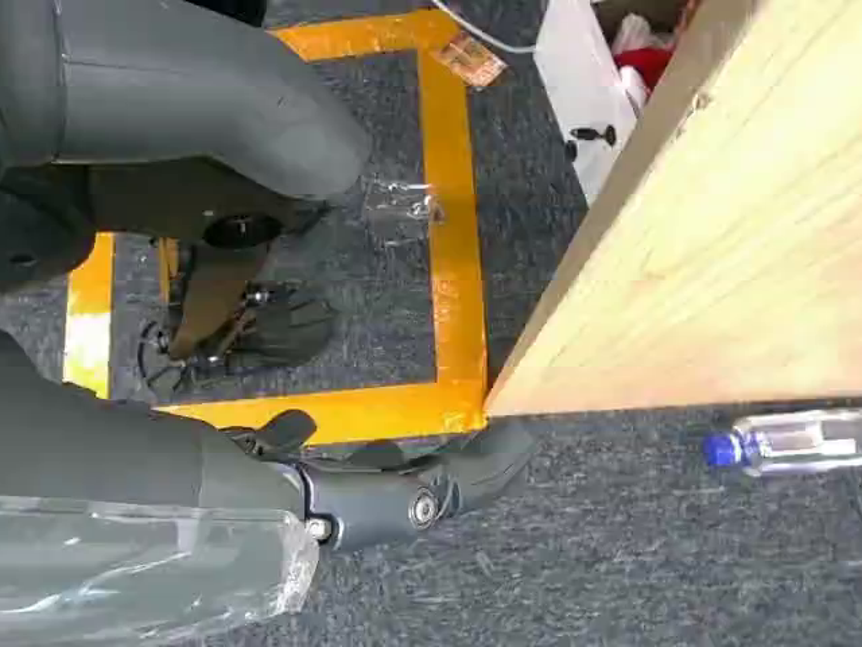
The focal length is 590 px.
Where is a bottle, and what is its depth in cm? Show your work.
Pixel: (808, 441)
Edge pixels: (823, 409), (826, 469)
Size in the image = sqrt((826 - 823)^2 + (469 - 409)^2) = 60 px
Actual size ≈ 6.2 cm
Depth = focal length * actual size / size in the image = 590 * 6.2 / 60 = 61.0 cm
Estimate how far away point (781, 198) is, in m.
0.158
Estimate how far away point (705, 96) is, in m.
0.114
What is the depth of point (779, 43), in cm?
10.0
